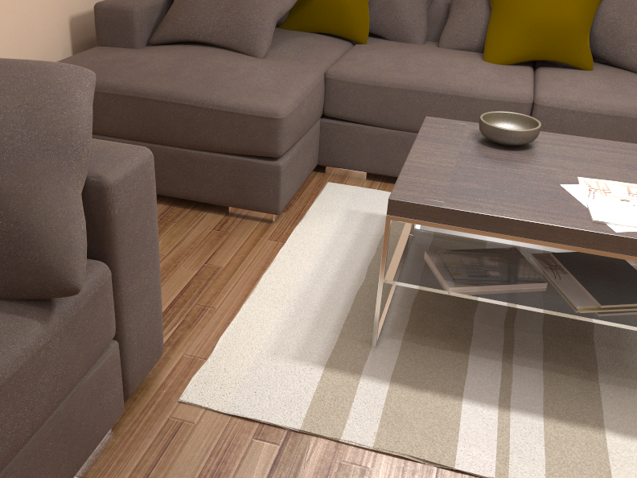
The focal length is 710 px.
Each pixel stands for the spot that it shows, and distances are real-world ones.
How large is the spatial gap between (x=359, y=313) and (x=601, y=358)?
831 millimetres

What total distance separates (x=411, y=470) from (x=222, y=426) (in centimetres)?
55

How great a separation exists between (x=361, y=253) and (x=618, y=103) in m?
1.36

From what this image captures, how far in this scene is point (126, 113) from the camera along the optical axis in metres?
3.14

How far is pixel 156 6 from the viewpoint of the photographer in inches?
150

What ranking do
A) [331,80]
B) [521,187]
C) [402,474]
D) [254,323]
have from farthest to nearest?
[331,80] → [254,323] → [521,187] → [402,474]

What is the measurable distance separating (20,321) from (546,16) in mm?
3045

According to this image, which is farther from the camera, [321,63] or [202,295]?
[321,63]

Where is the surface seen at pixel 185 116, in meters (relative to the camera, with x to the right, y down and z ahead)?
(-0.58, -0.53, 3.07)

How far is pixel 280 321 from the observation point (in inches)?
99.5

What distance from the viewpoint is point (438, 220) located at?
2158 millimetres

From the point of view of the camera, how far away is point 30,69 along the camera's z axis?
171 centimetres

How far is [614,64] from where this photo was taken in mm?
3736

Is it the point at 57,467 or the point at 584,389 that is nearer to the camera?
the point at 57,467

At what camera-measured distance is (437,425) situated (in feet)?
6.92

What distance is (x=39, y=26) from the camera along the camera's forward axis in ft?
11.8

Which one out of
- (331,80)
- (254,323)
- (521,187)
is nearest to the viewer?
(521,187)

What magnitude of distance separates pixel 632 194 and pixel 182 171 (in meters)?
1.85

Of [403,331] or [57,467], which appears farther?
[403,331]

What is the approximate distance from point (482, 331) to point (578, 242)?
597 millimetres

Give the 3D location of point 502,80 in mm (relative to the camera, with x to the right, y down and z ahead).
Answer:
(881, -763, 3457)

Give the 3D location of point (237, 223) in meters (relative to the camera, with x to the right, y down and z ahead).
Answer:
(-0.36, -0.07, 3.20)

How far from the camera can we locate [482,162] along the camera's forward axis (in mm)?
2476
